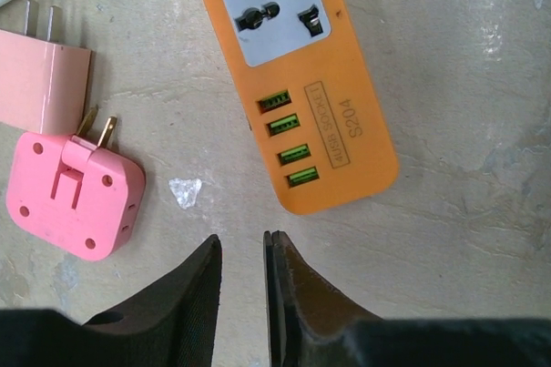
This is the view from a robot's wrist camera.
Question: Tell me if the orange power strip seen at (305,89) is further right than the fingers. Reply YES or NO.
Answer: YES

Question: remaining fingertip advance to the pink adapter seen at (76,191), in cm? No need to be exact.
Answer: 4 cm

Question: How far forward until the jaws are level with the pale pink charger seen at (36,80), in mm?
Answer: 67 mm

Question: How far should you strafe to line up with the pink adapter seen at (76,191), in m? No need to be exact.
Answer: Left: 0.09 m

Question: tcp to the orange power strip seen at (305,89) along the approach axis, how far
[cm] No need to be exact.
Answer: 4 cm

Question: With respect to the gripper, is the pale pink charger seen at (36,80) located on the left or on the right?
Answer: Left

